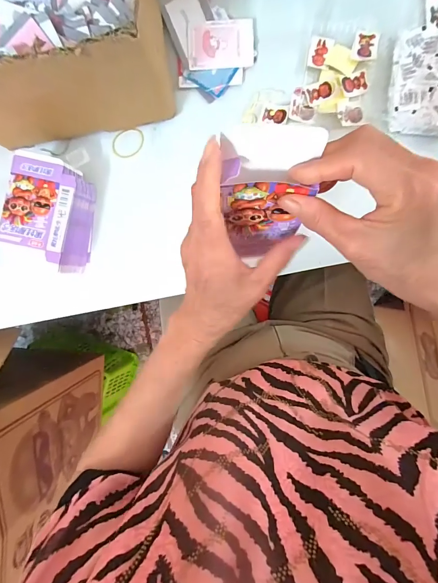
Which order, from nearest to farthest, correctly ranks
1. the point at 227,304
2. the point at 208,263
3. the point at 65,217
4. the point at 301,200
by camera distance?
the point at 301,200, the point at 208,263, the point at 227,304, the point at 65,217

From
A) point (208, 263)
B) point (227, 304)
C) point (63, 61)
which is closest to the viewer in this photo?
point (208, 263)

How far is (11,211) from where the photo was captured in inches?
15.85

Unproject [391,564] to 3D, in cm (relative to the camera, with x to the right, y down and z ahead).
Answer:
(9.9, 15.7, 18.1)

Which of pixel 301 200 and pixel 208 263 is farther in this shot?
pixel 208 263

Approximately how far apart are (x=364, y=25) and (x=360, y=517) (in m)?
0.547

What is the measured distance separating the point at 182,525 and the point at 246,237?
219mm

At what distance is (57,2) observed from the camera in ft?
1.226

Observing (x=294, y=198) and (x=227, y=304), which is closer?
(x=294, y=198)

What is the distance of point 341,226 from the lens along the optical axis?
0.205 meters

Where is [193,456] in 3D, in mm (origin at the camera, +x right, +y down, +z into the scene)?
(-21, 135, 257)

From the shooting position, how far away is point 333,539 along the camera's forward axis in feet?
0.653

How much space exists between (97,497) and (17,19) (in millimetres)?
501

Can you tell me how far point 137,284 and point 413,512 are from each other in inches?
28.81

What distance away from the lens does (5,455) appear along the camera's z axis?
1.806ft

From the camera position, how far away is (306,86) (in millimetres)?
426

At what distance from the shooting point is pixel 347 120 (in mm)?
426

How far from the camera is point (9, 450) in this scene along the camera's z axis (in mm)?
563

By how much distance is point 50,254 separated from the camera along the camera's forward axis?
0.405 meters

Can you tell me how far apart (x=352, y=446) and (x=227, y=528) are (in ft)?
0.382

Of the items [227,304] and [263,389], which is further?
[263,389]

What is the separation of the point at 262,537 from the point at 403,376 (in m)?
0.972

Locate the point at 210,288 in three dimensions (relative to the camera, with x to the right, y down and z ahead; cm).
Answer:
(-0.7, -0.2, 25.1)
